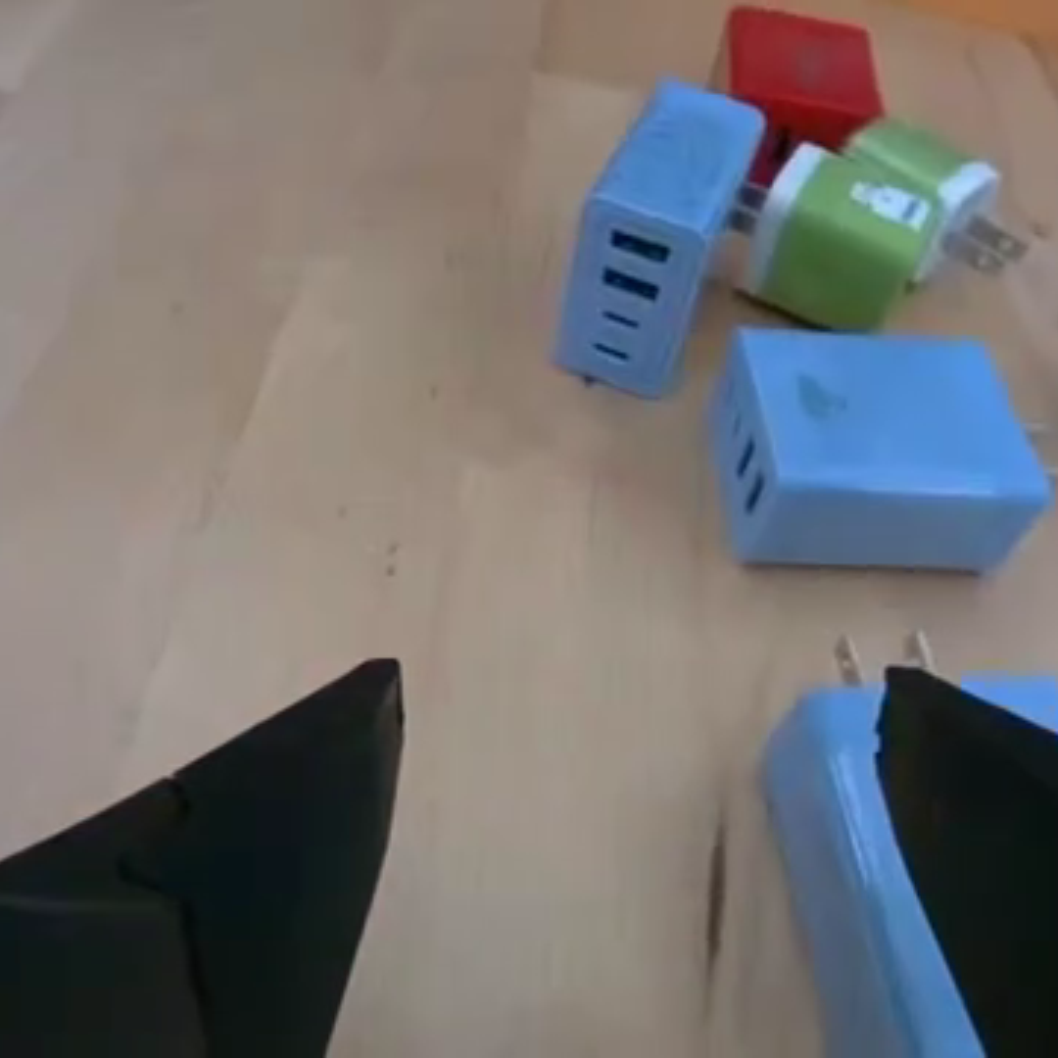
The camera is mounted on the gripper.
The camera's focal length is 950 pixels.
Q: From the camera's point of view, does the red block at (794, 69) need to move closer or farther to get to the pale blue-white block at (894, 1012)? Format: JSON
A: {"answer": "closer"}
Q: In the photo, does the pale blue-white block at (894, 1012) lie right or left of the blue charger block at (659, 204)? Format: JSON
A: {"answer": "right"}
Q: Is the blue charger block at (659, 204) closer to the camera or farther from it than the pale blue-white block at (894, 1012)? Format: JSON
A: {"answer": "farther"}
Q: I'm curious, is the blue charger block at (659, 204) narrower than 4 cm? Format: JSON
A: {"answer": true}
Q: Toward the red block at (794, 69), does the pale blue-white block at (894, 1012) need to move up or down in the image? Format: JSON
A: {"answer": "up"}
Q: Would moving the red block at (794, 69) left or right bring it to the horizontal centre of the image? Format: JSON
A: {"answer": "left"}
